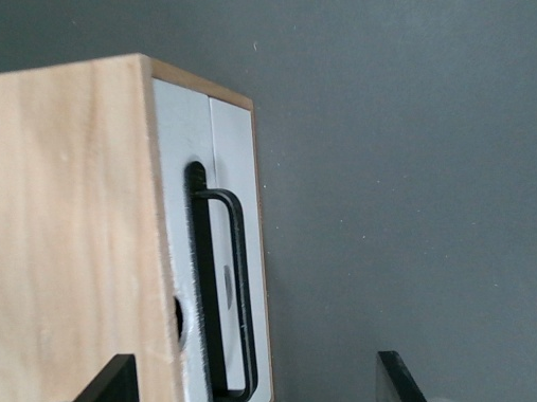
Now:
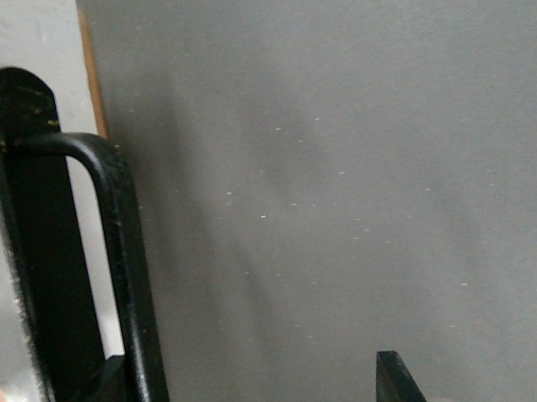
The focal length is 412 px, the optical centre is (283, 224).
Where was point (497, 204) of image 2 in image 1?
[519, 236]
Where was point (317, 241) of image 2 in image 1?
[399, 255]
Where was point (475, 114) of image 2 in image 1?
[506, 180]
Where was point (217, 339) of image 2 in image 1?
[322, 321]
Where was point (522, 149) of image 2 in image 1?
[536, 203]
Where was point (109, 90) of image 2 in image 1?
[264, 150]
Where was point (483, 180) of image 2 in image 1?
[511, 220]
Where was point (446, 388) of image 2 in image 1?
[483, 358]
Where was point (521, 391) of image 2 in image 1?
[534, 361]
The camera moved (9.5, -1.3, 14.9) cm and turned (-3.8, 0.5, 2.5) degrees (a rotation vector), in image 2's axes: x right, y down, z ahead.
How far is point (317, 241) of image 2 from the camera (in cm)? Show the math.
Same point in image 1: (399, 255)
Lens distortion: small
Corrected for the turn = (399, 255) rotated by (3.8, -0.5, -2.5) degrees = (395, 223)
Shift in x = 395 − 317 = 78 px
Pixels from centre = 395 − 283 = 112 px
Depth = (focal length × move right − pixels from centre × move ahead) / shift = (412 × 9.5 − 112 × 14.9) / 78 = (3914 − 1668.8) / 78 = 2245.2 / 78 = 28.8 cm
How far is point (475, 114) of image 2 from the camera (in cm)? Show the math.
Same point in image 1: (506, 180)
Lens distortion: small
Corrected for the turn = (506, 180) rotated by (3.8, -0.5, -2.5) degrees = (501, 143)
Shift in y = 143 − 114 = 29 px
Pixels from centre = 143 − 224 = -81 px
Depth = (focal length × move down − pixels from centre × move ahead) / shift = (412 × (-1.3) − (-81) × 14.9) / 29 = (-535.6 − (-1206.9)) / 29 = 671.3 / 29 = 23.1 cm
